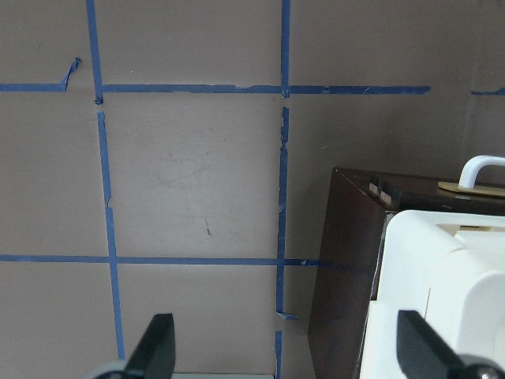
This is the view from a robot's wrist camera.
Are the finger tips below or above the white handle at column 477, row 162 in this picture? Below
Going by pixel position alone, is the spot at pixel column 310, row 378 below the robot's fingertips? Yes
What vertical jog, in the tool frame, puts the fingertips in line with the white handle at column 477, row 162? Up 6.3 centimetres
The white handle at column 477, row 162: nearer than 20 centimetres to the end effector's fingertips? No
